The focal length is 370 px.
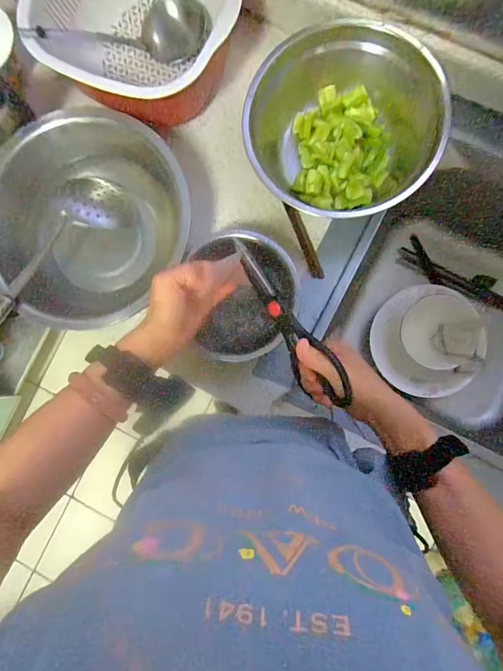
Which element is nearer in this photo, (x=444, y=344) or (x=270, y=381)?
(x=270, y=381)

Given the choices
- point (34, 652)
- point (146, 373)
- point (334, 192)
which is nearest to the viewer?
point (34, 652)

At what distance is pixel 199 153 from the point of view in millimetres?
573

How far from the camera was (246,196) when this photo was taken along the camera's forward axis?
56.6cm

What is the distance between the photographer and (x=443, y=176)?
622 millimetres

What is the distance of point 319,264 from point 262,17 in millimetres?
333

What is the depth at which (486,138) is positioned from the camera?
0.557m

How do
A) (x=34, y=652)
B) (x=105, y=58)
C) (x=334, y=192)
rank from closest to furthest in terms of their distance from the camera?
(x=34, y=652) < (x=334, y=192) < (x=105, y=58)

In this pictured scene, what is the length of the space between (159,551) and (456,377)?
0.613 meters

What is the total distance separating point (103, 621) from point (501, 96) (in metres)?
0.701

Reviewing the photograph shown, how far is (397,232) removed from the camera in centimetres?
69.5

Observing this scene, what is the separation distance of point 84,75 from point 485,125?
0.541 metres

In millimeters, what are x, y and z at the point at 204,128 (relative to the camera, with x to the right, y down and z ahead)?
(-69, -299, 574)

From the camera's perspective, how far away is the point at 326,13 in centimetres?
52.4

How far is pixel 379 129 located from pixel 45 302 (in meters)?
0.521

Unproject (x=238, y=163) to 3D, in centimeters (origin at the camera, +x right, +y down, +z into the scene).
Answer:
(-1.9, -24.8, 57.0)

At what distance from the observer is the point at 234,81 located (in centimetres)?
56.7

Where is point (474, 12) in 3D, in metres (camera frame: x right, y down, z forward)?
(0.260, -0.373, 0.474)

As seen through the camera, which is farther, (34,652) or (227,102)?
(227,102)

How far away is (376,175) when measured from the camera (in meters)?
0.541

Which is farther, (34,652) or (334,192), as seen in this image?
(334,192)

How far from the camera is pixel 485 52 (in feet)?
1.623

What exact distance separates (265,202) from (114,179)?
217 mm
